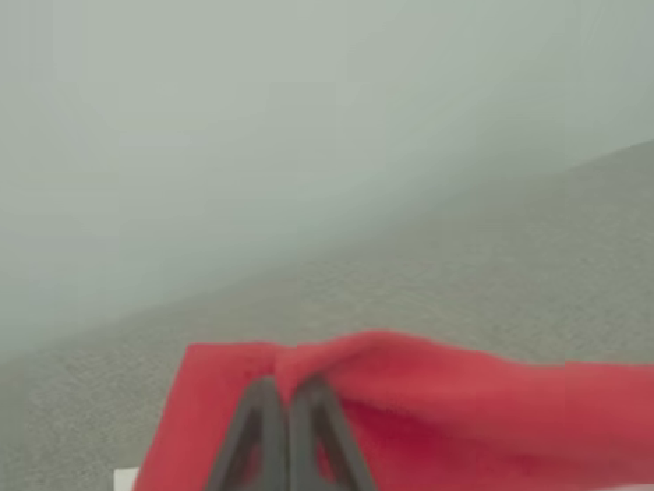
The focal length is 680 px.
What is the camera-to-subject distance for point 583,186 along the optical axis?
498mm

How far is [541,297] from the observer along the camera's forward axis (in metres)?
0.363

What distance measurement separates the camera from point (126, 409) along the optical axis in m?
0.262

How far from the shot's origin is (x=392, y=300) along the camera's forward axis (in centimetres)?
34.6

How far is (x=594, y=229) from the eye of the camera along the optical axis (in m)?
0.439

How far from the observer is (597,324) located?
34.7 centimetres

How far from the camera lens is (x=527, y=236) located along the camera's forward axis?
423mm
